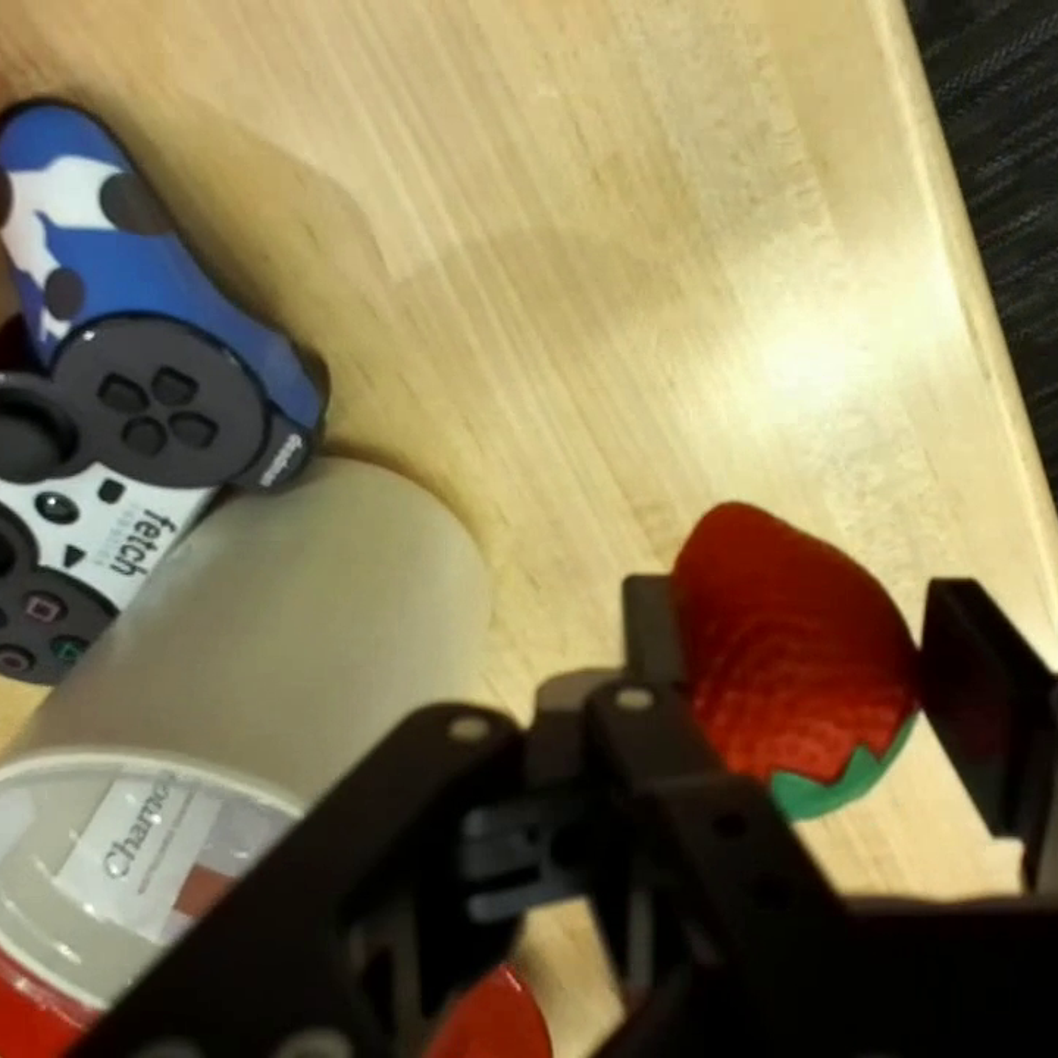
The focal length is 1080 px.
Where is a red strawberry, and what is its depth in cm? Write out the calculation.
Pixel: (795, 637)
Endpoints: (673, 573), (896, 745)
Apparent span = √((896 - 673)² + (745 - 573)²) = 282 px
True span ≈ 4.4 cm
Depth = focal length × true span / apparent span = 1080 × 4.4 / 282 = 16.9 cm
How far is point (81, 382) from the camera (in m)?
0.25
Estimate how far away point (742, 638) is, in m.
0.16
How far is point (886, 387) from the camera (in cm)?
26.4
